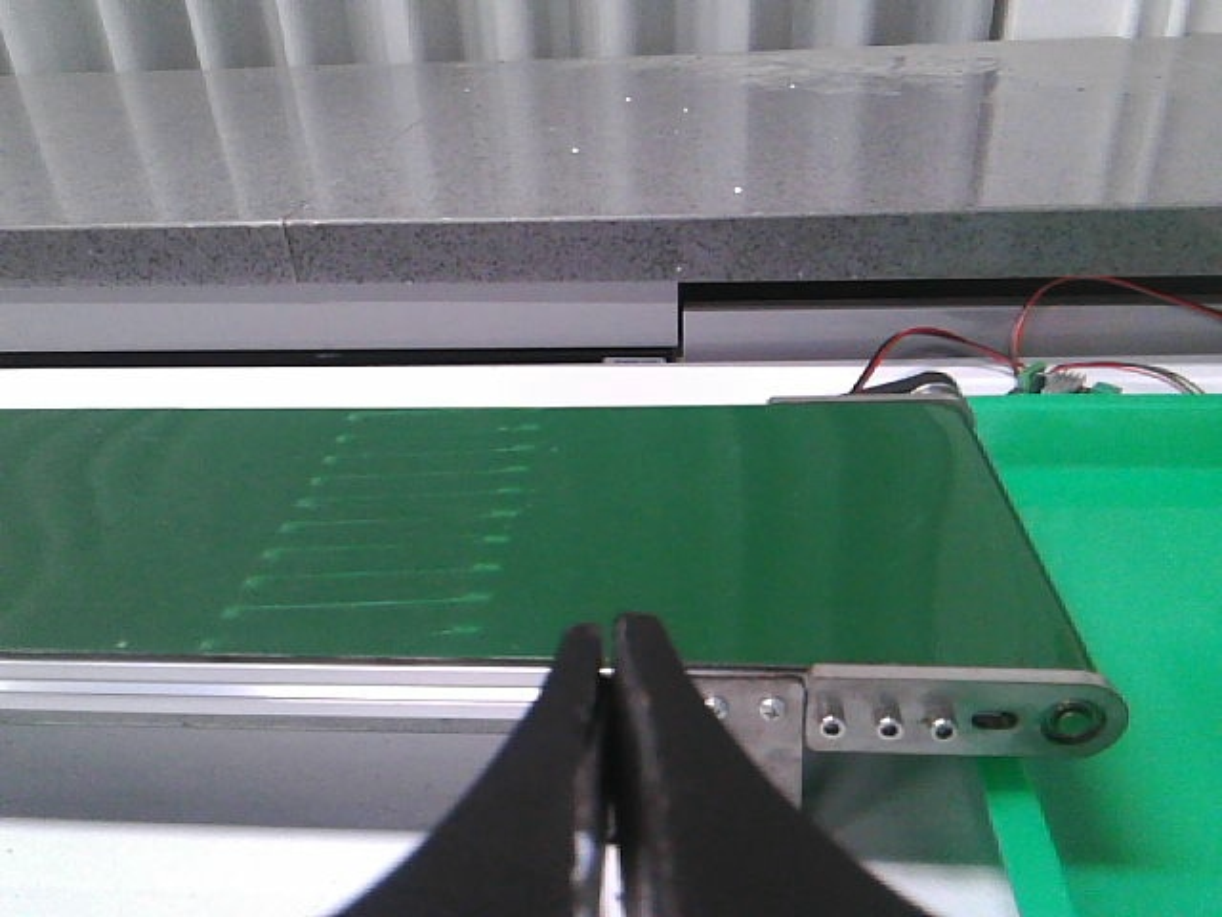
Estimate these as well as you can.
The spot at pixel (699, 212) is nine centimetres above the table.
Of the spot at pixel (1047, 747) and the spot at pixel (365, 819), the spot at pixel (365, 819) is lower.
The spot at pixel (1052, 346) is zero centimetres above the table.
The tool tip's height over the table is seventeen centimetres.
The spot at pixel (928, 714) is six centimetres above the table.
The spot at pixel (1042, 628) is seven centimetres above the table.
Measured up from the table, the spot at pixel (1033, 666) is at seven centimetres.
